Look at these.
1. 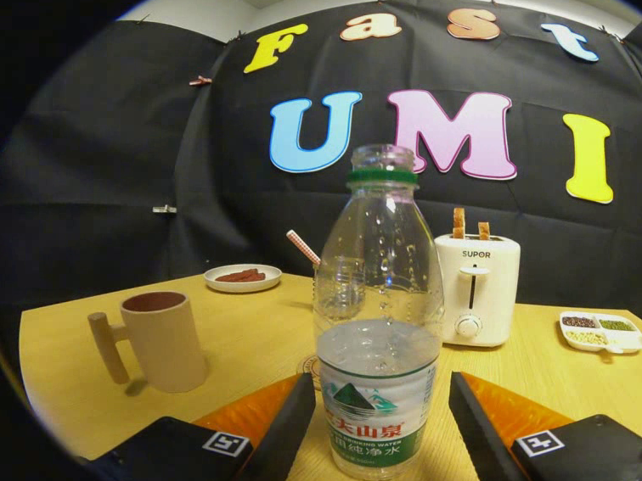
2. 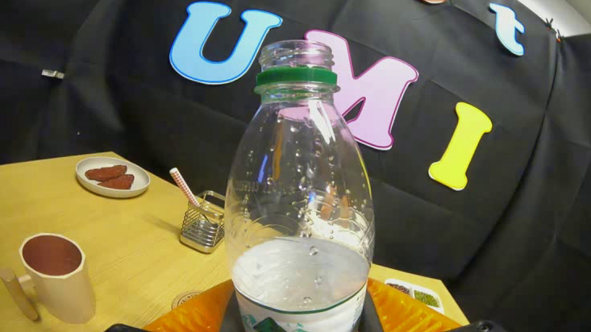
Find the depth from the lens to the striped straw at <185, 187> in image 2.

It's roughly 40.7 cm from the lens.

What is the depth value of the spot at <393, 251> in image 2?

It's roughly 72.9 cm from the lens.

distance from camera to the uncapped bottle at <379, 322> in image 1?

That's 10.8 cm.

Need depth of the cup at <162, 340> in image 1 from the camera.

Roughly 22.8 cm from the viewpoint.

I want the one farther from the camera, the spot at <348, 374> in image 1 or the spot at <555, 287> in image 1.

That's the spot at <555, 287> in image 1.

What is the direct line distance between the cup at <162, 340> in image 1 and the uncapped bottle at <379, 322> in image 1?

approx 23.4 cm

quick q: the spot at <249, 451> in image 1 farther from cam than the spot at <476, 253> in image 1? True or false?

False

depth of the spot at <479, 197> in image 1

It's roughly 58.0 cm from the lens.

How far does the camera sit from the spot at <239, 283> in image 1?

Maybe 60.6 cm.

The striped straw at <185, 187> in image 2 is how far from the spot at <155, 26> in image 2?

It comes to 71.8 cm.

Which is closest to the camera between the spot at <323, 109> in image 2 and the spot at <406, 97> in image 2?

Going with the spot at <323, 109> in image 2.

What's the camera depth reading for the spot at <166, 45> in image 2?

Maybe 69.4 cm.

